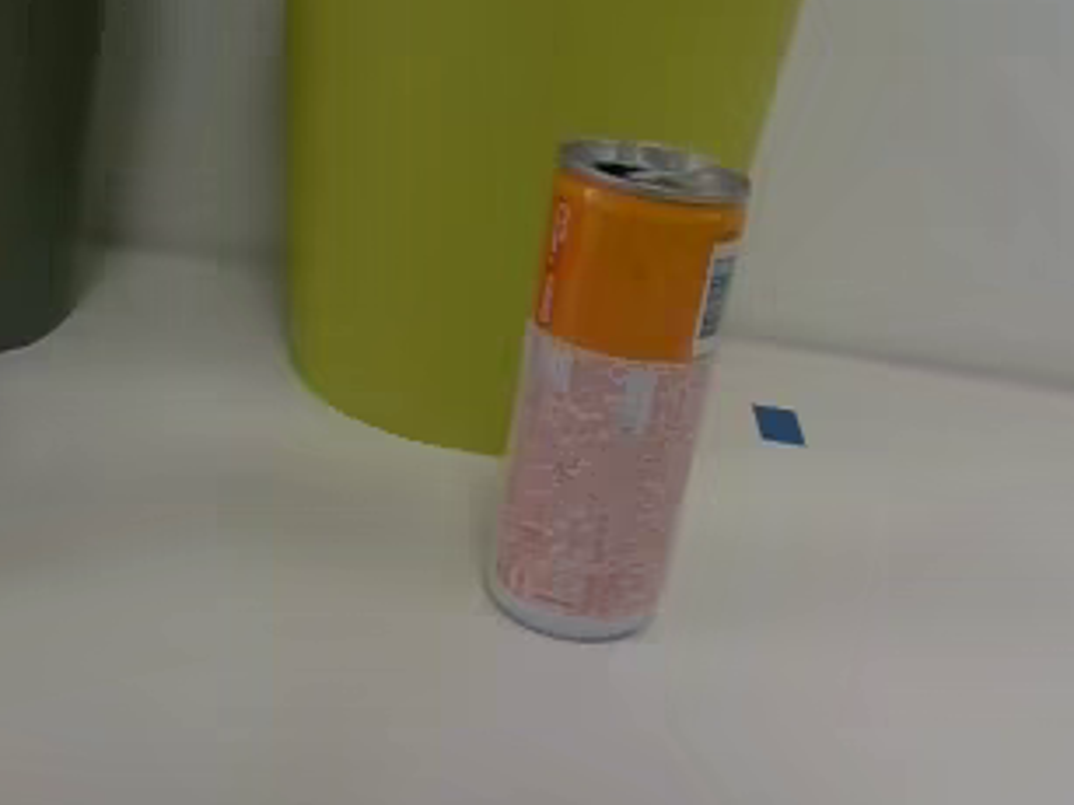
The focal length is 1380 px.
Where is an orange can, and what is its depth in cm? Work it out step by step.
Pixel: (613, 390)
Edges: (569, 640), (658, 147)
Size in pixels = √((658 − 569)² + (640 − 147)²) = 501 px
Actual size ≈ 14.0 cm
Depth = focal length × actual size ÷ size in pixels = 1380 × 14.0 ÷ 501 = 38.6 cm
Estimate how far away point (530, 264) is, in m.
0.46
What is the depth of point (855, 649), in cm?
42.1
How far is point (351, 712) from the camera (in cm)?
34.7
